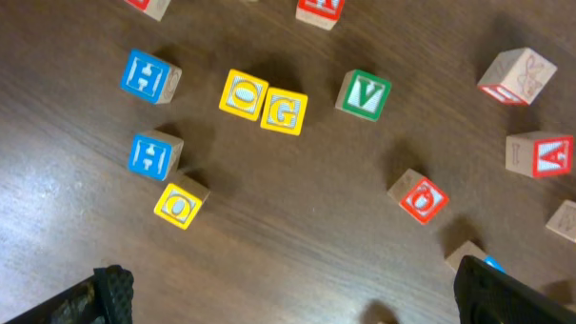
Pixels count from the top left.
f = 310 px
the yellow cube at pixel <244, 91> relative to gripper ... Left by 3.0 centimetres; up by 2.4 centimetres; forward by 16.3 centimetres.
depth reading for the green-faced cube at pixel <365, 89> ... 23.3 centimetres.
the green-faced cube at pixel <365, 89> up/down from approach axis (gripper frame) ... Up by 2.6 centimetres.
